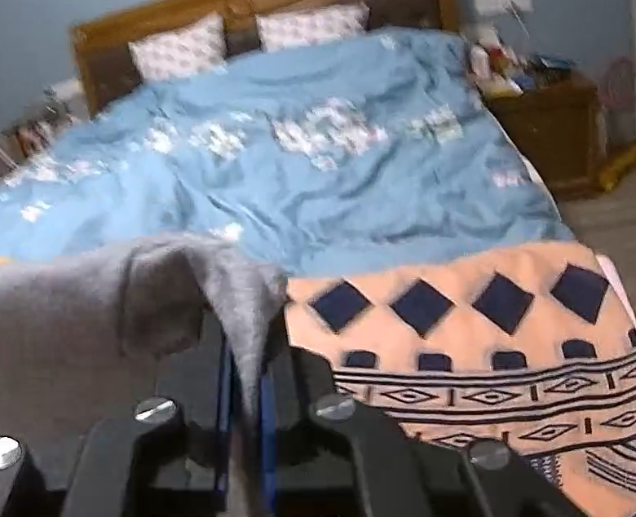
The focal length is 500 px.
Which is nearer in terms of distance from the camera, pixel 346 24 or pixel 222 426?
pixel 222 426

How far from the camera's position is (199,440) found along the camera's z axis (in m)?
0.080

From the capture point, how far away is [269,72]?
1604 millimetres

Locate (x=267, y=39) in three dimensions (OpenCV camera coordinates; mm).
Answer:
(-191, -876, 1876)

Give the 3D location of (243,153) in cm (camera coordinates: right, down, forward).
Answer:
(-18.1, -25.5, 119.7)

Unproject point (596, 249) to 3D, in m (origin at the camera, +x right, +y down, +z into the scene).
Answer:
(1.018, 0.005, 1.628)

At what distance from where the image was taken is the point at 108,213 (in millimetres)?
1017

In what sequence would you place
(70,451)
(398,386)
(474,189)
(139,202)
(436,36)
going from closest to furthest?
(70,451) < (398,386) < (474,189) < (139,202) < (436,36)

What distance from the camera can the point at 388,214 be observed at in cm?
88.8

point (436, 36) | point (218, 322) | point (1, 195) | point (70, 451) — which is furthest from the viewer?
point (436, 36)

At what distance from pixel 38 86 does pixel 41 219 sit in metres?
1.783

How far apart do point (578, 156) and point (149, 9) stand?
1.971 meters

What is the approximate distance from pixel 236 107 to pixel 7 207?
741 millimetres

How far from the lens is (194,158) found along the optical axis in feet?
3.857

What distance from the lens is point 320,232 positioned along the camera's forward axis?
0.902 metres

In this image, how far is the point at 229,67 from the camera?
167.3cm

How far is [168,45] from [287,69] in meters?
0.680

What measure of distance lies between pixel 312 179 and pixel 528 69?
125.8 centimetres

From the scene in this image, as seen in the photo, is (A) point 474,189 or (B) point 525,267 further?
(A) point 474,189

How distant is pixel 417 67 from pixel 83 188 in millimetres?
1066

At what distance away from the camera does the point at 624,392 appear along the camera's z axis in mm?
348

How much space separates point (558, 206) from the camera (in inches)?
74.15

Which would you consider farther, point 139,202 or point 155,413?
point 139,202
